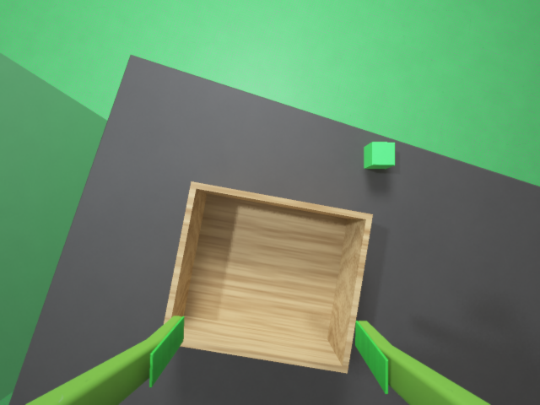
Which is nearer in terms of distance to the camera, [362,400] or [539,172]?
[362,400]

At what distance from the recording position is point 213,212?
0.296 m

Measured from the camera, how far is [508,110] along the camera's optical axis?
3.200ft

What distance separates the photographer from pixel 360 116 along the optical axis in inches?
37.55

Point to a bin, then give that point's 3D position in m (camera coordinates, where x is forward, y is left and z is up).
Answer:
(269, 277), at (0.296, 0.000, -0.075)

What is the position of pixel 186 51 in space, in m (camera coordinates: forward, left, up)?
(0.939, 0.268, 0.480)

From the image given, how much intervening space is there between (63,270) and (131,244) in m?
0.070

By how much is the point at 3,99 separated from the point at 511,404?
843mm

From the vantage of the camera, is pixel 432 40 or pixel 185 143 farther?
pixel 432 40

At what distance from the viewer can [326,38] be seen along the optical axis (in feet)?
3.150

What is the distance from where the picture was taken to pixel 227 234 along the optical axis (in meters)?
0.296

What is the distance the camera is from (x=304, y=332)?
29.5 centimetres

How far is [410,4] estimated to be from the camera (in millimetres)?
977

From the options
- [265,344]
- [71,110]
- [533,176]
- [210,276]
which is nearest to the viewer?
[265,344]

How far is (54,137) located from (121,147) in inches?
19.58

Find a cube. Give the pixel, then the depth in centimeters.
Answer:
[379, 155], 28.6 centimeters

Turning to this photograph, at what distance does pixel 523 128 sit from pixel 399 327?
1044 millimetres

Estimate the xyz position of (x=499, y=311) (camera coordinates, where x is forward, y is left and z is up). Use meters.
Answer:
(0.307, -0.240, -0.114)

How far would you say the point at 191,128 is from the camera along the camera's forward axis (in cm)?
30.2
